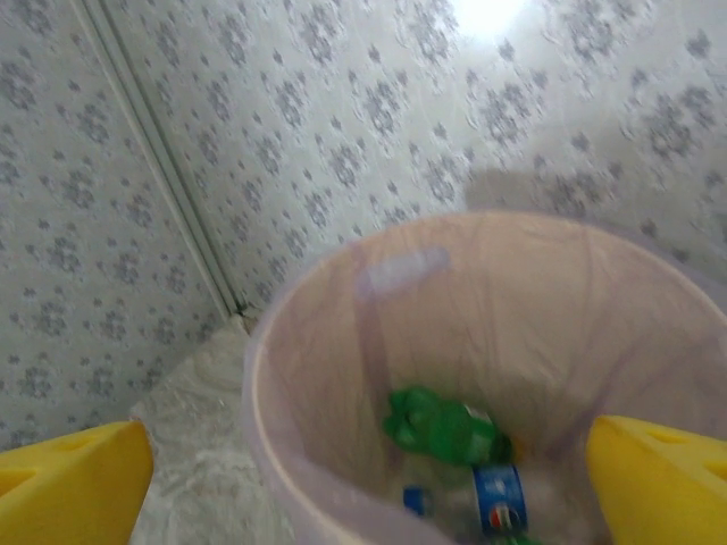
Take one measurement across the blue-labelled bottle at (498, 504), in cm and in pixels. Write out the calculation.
Real span ≈ 15.4 cm
Edge pixels: (404, 504), (575, 504)
Span in the image = 575 - 404 = 171 px
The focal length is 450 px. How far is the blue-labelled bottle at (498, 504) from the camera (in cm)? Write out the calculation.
Distance = focal length × real span / span in the image = 450 × 15.4 / 171 = 40.5 cm
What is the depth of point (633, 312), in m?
0.303
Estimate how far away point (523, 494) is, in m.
0.425
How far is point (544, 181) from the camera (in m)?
0.364
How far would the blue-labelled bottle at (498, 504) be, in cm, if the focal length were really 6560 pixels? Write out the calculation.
Distance = focal length × real span / span in the image = 6560 × 15.4 / 171 = 590.8 cm
